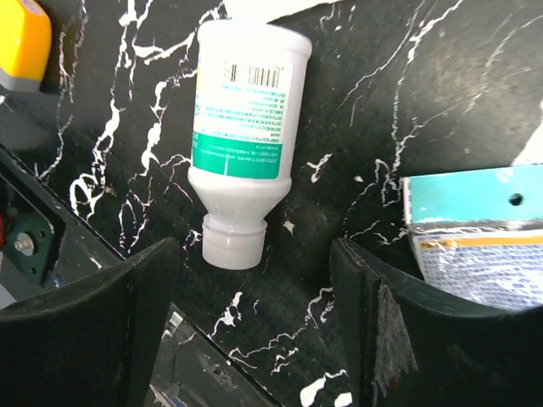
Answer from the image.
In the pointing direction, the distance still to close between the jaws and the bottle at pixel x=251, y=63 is 0.032 meters.
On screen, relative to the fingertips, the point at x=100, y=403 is lower.
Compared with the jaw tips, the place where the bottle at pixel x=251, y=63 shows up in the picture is higher.
